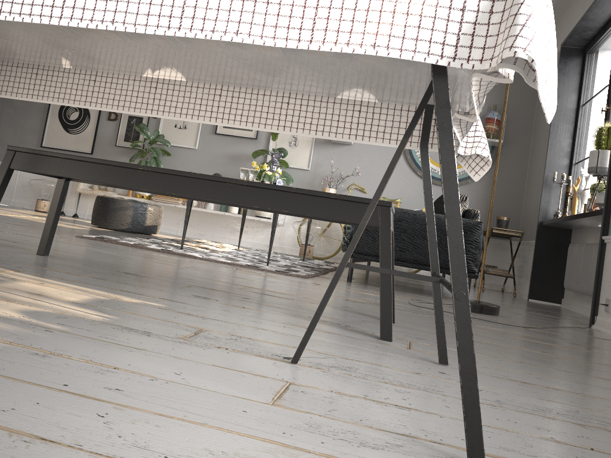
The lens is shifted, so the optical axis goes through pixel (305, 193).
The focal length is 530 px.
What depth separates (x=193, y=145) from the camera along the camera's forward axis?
23.0ft

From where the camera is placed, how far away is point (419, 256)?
3.70 meters

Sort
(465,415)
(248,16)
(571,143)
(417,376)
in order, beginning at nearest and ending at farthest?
(465,415) < (248,16) < (417,376) < (571,143)

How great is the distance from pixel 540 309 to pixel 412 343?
2.93m

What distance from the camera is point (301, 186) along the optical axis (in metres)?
6.71

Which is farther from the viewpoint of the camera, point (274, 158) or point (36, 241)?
point (274, 158)

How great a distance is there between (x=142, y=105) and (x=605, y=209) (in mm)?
3065

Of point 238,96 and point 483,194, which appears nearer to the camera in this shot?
point 238,96

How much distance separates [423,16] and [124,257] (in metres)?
2.54

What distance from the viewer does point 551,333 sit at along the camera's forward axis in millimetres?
2730

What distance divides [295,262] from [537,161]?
2999 mm

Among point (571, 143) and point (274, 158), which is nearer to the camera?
point (274, 158)

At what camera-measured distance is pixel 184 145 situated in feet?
23.1

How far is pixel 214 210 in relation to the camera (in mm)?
6887

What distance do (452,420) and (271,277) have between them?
229 centimetres

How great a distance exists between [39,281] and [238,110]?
88cm

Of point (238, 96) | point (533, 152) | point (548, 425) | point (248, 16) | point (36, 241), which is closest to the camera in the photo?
point (248, 16)

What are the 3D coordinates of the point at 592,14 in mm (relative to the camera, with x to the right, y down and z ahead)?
(2510, -1559, 4612)

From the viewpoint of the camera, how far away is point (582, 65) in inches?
208

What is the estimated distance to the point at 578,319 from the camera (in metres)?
3.86

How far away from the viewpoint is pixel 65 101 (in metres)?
1.86

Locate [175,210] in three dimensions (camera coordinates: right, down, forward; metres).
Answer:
(-1.73, 0.23, 6.99)

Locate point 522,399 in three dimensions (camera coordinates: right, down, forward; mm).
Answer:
(513, 488, 1246)
